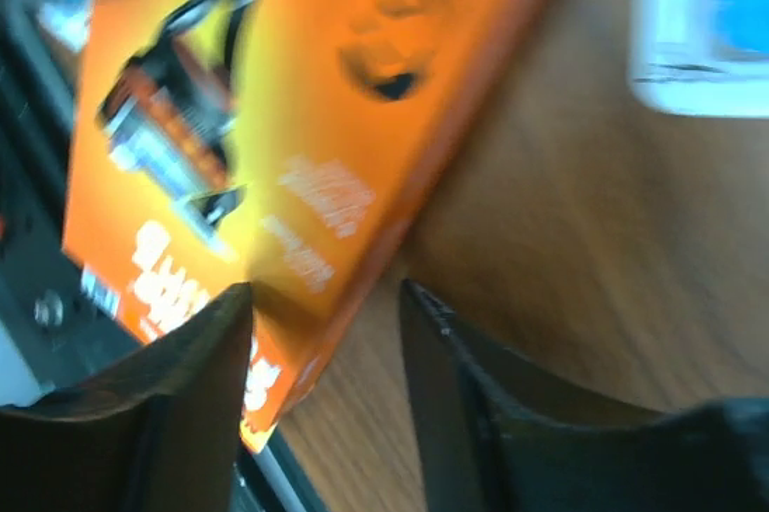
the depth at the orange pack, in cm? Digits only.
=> 12.0
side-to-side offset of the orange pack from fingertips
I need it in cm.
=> left 0.9
